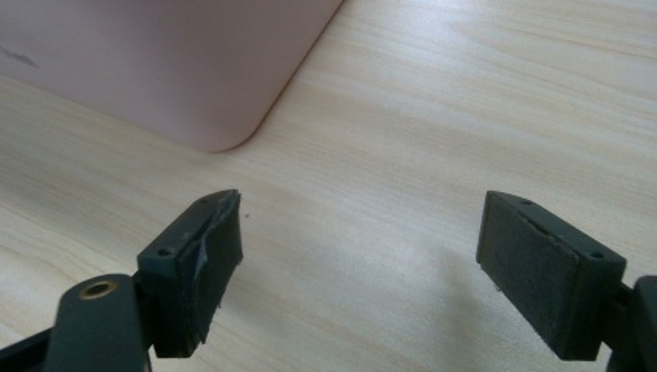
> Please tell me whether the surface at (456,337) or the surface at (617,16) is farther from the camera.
The surface at (617,16)
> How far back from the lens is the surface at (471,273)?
11.6 cm
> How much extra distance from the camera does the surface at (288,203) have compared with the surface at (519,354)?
3.1 cm
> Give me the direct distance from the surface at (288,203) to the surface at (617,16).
18.4 cm
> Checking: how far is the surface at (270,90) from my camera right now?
15.8 cm
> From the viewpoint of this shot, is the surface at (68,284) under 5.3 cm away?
No
